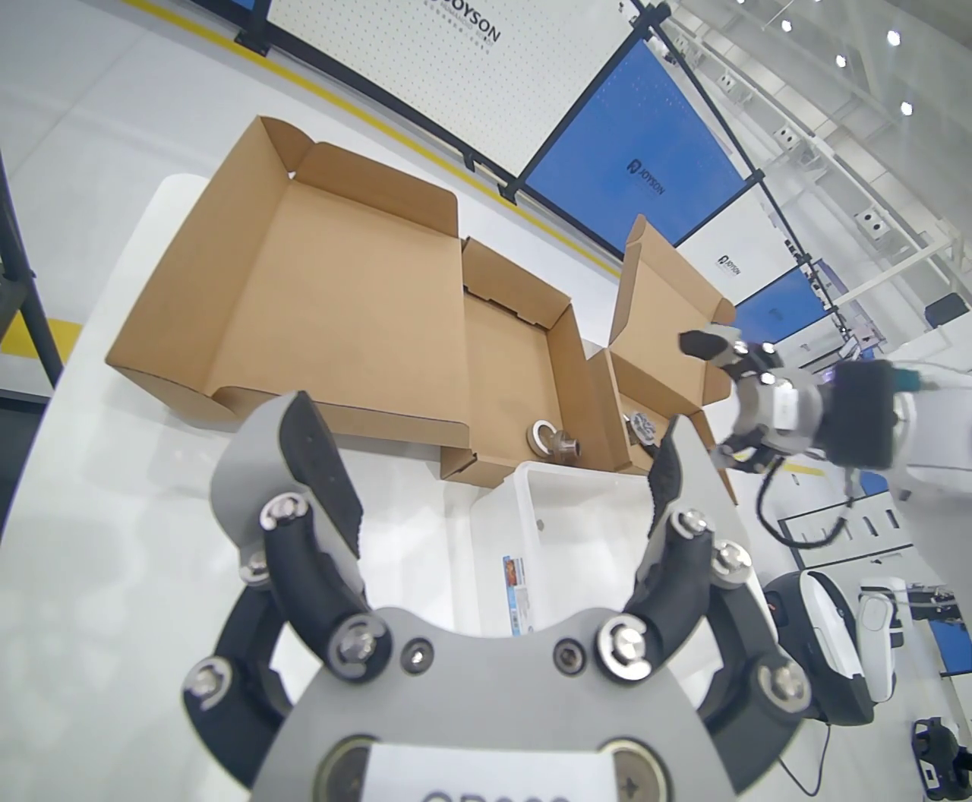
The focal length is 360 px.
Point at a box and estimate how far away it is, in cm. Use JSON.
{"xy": [312, 268], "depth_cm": 36.5}
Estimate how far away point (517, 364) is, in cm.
55.3
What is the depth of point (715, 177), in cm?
243.6
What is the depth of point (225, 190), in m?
0.308
